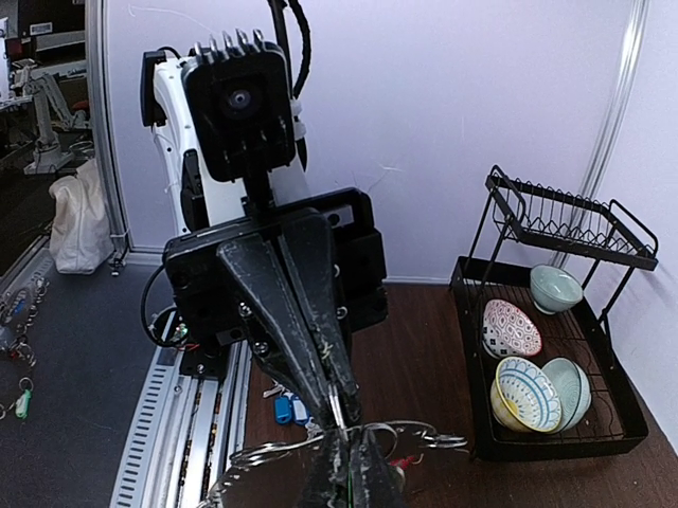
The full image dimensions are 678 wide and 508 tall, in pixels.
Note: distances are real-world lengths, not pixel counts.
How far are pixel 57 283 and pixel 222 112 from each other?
2.307ft

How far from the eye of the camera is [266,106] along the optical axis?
0.386 feet

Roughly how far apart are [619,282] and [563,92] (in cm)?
40.4

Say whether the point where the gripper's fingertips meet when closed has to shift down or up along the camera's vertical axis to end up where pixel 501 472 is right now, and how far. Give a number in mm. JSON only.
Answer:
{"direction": "down", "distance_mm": 241}

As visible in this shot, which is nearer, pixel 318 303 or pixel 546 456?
pixel 318 303

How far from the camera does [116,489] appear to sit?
30.2 cm

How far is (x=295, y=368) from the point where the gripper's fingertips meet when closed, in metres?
0.028

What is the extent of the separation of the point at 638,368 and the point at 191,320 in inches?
30.27

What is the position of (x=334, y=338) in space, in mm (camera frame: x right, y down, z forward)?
(-3, 27, 108)

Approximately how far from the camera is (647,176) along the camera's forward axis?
0.528 meters

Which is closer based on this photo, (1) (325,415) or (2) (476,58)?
(1) (325,415)

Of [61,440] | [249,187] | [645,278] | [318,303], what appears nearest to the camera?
[318,303]

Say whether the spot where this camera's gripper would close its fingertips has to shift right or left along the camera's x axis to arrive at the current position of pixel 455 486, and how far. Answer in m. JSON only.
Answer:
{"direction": "right", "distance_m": 0.138}

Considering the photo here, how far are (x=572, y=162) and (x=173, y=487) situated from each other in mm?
911

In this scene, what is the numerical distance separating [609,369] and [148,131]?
0.923 m

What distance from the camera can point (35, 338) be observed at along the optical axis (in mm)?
446

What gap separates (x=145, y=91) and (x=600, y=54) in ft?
2.663

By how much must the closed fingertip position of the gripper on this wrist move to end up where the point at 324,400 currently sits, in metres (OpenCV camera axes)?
(-0.007, -0.012, 0.004)

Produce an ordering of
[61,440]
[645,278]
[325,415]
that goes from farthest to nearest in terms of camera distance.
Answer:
[645,278] → [61,440] → [325,415]

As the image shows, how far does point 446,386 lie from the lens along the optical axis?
50.5 cm

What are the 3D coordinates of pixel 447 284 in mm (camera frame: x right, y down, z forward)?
(216, 69, 725)

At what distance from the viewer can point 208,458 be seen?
1.215 ft

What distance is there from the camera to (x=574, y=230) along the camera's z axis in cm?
70.9

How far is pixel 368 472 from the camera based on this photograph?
2.71 inches

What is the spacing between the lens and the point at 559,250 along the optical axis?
0.414 metres

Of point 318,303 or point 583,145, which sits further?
point 583,145

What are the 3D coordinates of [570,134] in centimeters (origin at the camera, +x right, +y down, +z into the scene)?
(47.9, -24.5, 62.9)
